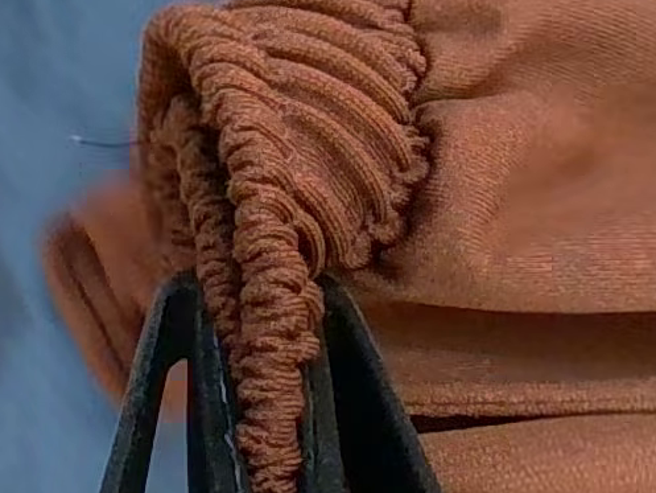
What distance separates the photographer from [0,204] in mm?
280

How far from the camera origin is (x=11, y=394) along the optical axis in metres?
0.259

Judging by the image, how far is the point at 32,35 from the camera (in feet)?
0.984

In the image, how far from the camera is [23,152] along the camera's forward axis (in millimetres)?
285

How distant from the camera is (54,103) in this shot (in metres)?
0.290

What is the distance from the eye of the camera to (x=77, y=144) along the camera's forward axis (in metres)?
0.284
